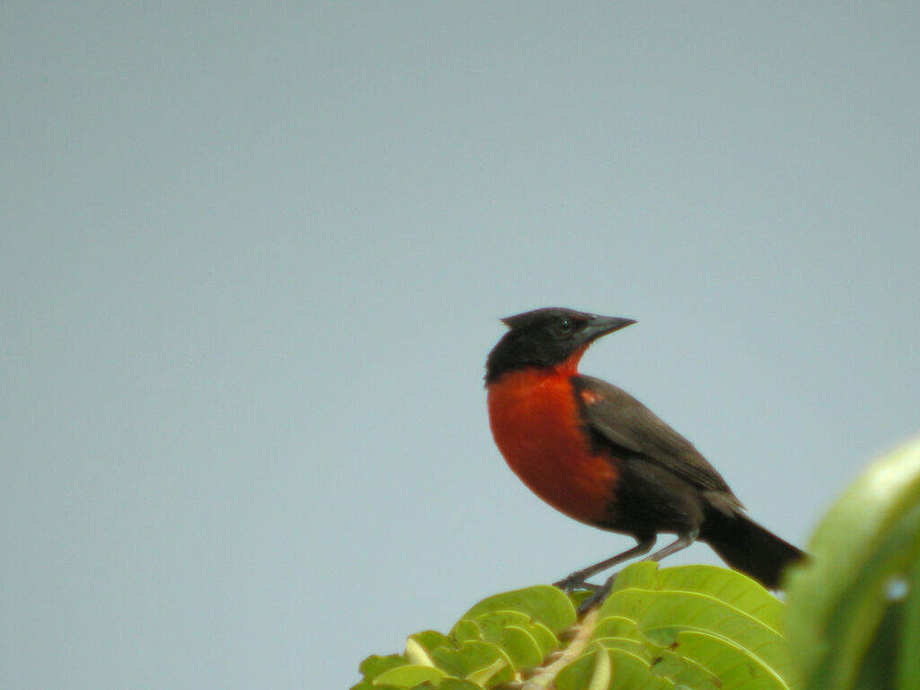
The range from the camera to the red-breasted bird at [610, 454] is 59 centimetres.
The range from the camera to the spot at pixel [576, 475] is 58 centimetres.
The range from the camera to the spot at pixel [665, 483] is 60 centimetres.
